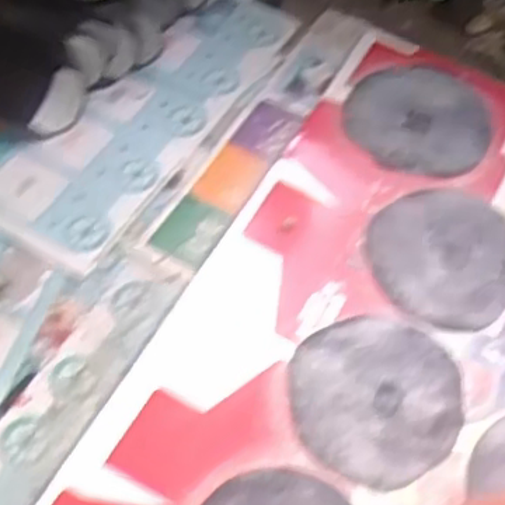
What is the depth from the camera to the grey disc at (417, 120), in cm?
85.4
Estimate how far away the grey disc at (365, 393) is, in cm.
68.6
